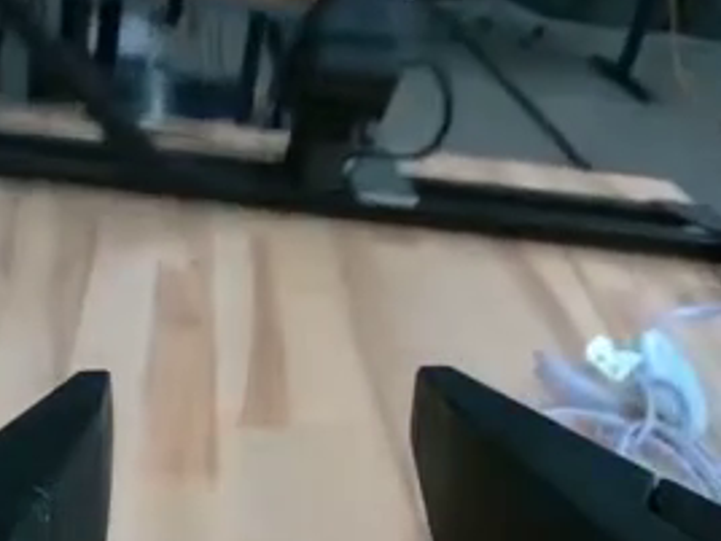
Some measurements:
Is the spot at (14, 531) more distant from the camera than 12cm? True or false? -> false
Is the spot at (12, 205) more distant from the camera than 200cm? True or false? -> false
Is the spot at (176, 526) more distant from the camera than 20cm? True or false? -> true
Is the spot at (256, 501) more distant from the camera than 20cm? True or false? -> true
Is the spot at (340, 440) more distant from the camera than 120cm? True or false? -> false
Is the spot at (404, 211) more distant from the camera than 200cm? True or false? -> false
